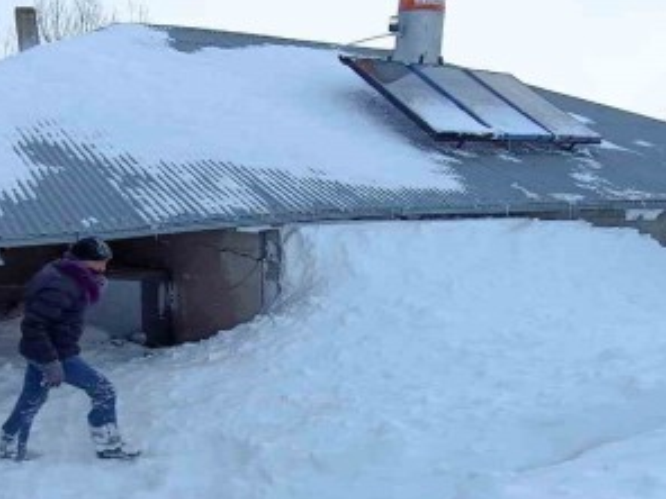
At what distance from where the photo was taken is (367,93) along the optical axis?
1290 cm

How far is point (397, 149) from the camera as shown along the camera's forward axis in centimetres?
1108

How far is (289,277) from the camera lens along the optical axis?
28.0ft

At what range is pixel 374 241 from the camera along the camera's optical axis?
28.8 ft

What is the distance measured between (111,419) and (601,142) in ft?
34.9

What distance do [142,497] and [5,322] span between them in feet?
19.9

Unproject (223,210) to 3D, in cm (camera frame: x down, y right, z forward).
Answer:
(-39, -111, 783)

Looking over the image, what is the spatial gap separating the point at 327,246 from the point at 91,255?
3.58 m

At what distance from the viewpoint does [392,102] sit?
490 inches

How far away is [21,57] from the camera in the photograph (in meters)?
10.6

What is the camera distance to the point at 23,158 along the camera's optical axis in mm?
8009

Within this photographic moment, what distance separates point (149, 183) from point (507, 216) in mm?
4460

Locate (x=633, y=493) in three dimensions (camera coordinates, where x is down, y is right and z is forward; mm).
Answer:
(968, 1165, 3219)

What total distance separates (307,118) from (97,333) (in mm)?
4178

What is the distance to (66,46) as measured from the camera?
11.3m

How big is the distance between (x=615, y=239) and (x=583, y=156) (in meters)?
3.03

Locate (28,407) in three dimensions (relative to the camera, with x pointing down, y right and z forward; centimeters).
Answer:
(113, -219, 534)

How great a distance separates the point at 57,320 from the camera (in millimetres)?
5215

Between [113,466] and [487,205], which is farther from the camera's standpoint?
[487,205]
